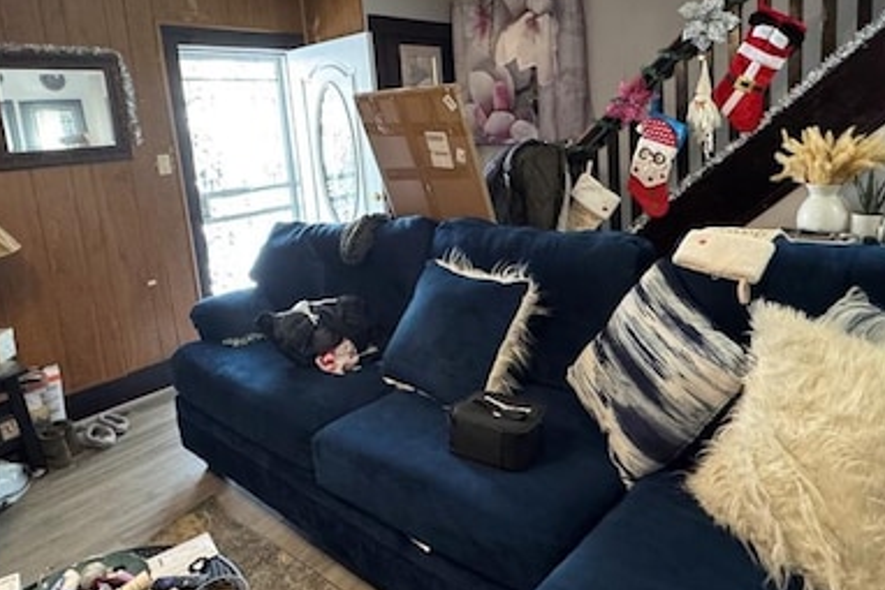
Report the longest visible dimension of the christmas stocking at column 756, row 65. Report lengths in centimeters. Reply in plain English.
The overall length of the christmas stocking at column 756, row 65 works out to 38.7 cm.
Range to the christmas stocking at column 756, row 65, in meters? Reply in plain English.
Relative to the camera, the christmas stocking at column 756, row 65 sits at a depth of 2.266 m.
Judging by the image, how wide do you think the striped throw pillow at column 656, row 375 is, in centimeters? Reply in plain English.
The true width of the striped throw pillow at column 656, row 375 is 44.0 cm.
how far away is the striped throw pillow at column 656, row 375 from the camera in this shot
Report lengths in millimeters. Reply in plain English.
In this image, the depth of the striped throw pillow at column 656, row 375 is roughly 1519 mm.
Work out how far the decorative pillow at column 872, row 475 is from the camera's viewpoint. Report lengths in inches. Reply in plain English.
The distance from the camera to the decorative pillow at column 872, row 475 is 44.2 in.
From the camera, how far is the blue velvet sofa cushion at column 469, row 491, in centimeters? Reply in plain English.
From where the picture was taken, the blue velvet sofa cushion at column 469, row 491 is about 150.7 cm away.
